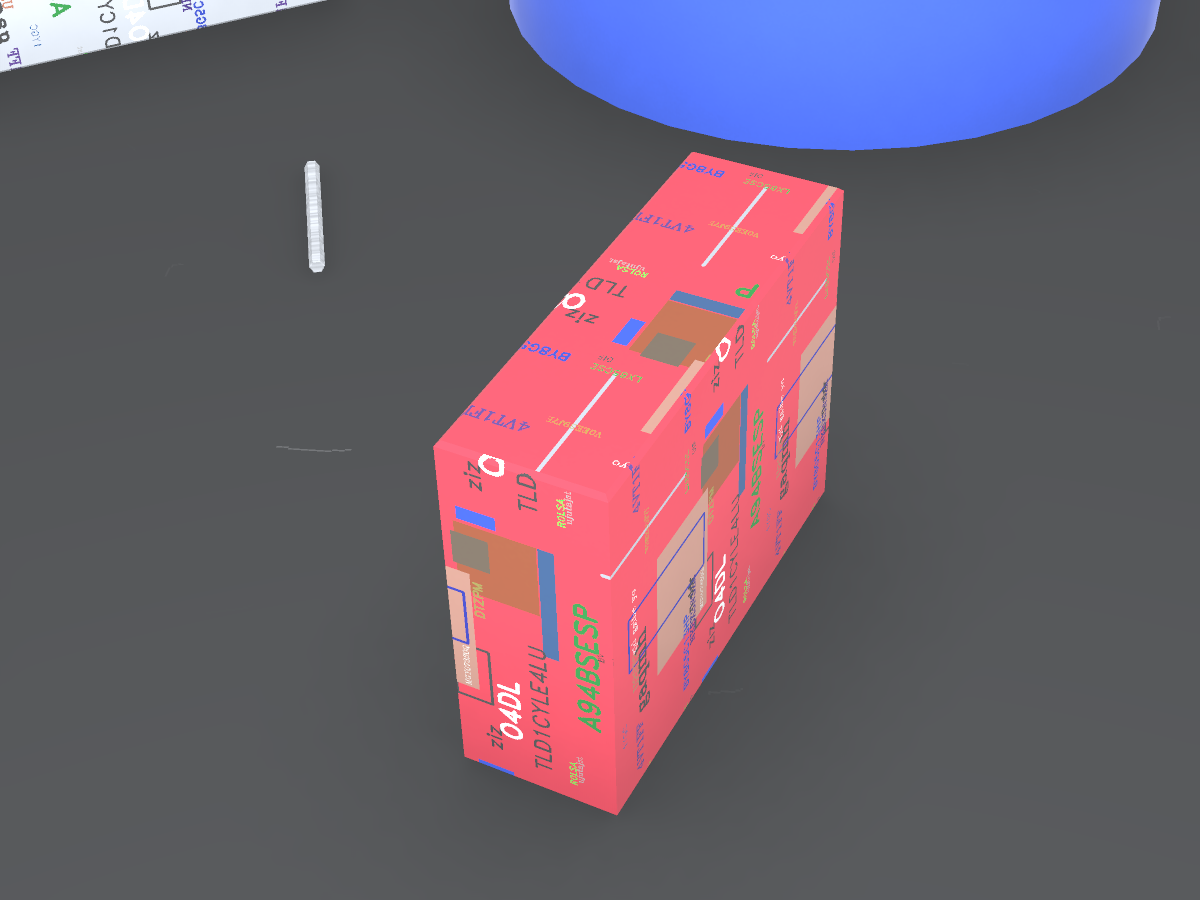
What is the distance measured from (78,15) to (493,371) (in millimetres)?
167

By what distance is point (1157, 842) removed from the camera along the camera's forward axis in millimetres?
306

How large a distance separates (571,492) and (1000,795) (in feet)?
0.300

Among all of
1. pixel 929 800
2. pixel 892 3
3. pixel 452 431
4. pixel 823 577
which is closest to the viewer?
pixel 452 431

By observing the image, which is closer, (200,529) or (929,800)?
(929,800)

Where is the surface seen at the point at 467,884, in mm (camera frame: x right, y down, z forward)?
(-20, 65, 303)

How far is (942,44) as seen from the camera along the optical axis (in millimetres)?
440

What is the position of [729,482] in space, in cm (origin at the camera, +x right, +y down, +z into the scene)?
(2.0, 0.5, 31.5)

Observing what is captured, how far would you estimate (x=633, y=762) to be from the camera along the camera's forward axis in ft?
1.021

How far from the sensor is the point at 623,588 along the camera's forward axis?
11.21 inches

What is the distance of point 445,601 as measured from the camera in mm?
349

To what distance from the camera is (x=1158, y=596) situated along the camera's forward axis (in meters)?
0.346

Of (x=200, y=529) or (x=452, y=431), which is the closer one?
(x=452, y=431)

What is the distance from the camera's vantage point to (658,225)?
1.044 ft

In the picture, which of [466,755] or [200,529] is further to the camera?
[200,529]

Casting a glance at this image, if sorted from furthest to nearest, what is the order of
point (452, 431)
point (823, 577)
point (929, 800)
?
point (823, 577) > point (929, 800) > point (452, 431)

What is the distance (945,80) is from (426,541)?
16.9cm

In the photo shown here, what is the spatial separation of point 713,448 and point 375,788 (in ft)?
0.249

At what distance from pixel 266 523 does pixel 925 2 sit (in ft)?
0.597

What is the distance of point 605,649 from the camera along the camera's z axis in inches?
11.36

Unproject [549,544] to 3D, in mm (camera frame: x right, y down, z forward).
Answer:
(-7, 13, 280)

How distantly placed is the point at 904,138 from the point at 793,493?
136 mm

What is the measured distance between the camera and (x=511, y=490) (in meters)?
0.277
